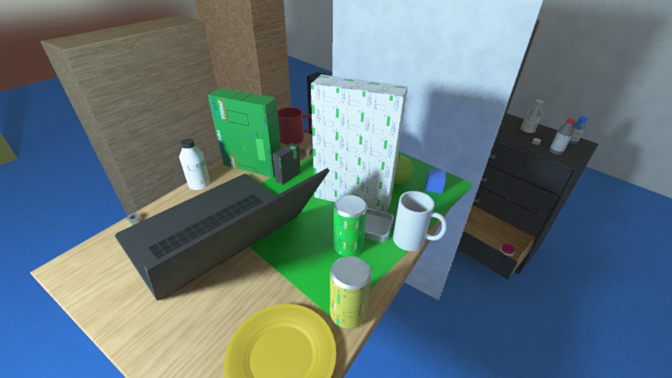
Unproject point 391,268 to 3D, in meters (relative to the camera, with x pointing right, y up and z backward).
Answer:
(0.116, -0.166, -0.696)

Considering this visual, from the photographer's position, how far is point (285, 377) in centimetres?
52.2

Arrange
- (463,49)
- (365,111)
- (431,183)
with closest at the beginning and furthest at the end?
(365,111) < (431,183) < (463,49)

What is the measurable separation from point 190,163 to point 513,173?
1.385 metres

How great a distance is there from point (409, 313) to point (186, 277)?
1.234 meters

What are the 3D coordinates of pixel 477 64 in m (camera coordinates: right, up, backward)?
(0.426, 0.376, -1.012)

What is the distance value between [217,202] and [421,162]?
0.594 metres

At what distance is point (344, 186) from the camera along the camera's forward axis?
820mm

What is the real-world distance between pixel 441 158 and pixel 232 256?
0.850 m

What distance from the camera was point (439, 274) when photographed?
156.0cm

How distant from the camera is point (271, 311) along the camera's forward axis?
1.973ft

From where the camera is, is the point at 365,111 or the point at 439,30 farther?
the point at 439,30

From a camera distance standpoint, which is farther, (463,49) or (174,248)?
(463,49)

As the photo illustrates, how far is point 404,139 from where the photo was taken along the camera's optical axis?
1.293 meters

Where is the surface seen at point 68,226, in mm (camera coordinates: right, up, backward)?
(-1599, -226, -2009)

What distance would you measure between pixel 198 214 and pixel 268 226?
8.42 inches

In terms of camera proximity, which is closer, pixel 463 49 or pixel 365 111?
pixel 365 111

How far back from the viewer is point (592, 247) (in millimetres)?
1939

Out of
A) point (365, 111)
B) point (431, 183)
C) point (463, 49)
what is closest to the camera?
point (365, 111)

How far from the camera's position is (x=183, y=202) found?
832 mm

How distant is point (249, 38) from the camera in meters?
1.680

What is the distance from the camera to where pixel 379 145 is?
2.369 ft

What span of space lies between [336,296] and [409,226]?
0.768ft
